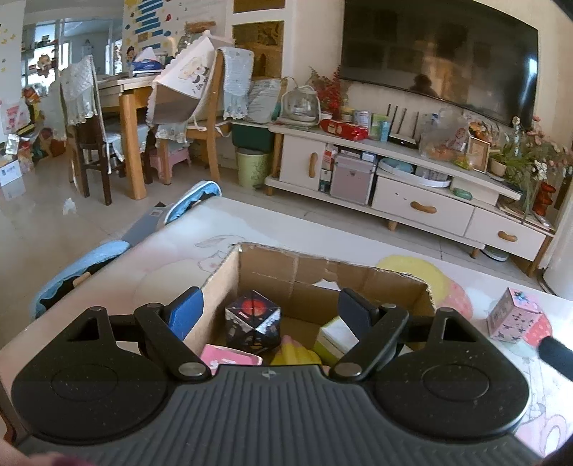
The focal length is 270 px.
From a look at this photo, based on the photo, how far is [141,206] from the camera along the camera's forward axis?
57.75 inches

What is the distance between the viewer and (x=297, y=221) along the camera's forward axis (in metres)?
0.53

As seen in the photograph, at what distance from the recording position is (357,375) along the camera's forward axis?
57mm

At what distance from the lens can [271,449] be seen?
0.04 m

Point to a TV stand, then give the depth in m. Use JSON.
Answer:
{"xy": [412, 186], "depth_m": 1.164}

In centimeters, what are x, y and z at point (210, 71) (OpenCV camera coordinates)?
(-32.2, -81.4, 120.0)

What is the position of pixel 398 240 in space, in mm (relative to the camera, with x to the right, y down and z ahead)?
(646, 62, 1256)

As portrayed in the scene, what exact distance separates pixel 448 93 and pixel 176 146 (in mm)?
1707

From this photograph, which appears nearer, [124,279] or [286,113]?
[124,279]

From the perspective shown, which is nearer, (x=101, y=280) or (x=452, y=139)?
(x=101, y=280)

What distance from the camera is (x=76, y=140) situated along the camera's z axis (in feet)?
3.94

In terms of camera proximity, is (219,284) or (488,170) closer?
(219,284)

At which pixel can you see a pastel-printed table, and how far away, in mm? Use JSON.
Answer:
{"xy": [172, 258], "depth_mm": 402}

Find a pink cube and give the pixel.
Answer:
[516, 319]

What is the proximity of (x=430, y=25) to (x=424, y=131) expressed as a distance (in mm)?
626

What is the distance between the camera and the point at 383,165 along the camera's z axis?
123.5 cm

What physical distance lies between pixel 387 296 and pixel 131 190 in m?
1.58

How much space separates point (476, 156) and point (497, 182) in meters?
0.18

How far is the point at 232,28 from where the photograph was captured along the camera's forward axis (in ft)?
4.69

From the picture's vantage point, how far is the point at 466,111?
1082 mm
